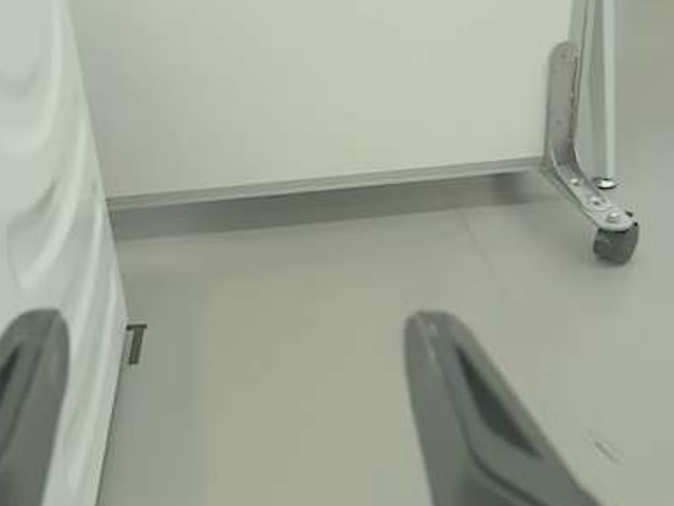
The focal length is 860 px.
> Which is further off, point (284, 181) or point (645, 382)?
Point (284, 181).
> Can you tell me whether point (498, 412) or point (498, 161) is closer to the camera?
Point (498, 412).
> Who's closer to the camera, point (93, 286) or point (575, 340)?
Point (93, 286).
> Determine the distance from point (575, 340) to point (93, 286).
49.5 centimetres.
